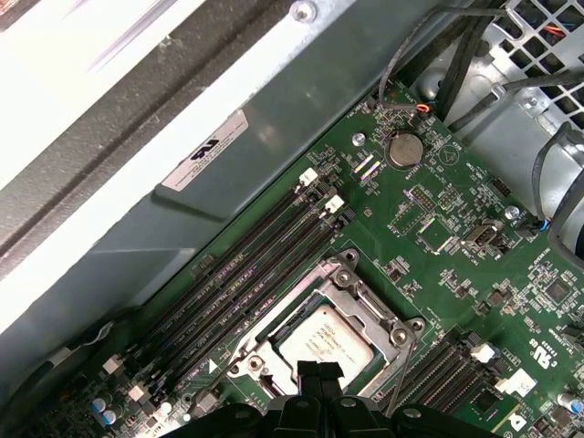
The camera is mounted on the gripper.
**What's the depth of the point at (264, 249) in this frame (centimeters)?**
I'd estimate 21.1 cm.

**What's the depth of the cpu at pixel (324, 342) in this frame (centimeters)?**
I'd estimate 20.2 cm.

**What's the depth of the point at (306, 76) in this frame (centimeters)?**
I'd estimate 11.9 cm.

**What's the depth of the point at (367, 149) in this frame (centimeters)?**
I'd estimate 21.5 cm.

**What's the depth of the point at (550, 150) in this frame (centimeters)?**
I'd estimate 23.0 cm.

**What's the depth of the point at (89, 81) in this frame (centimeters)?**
I'd estimate 24.5 cm.

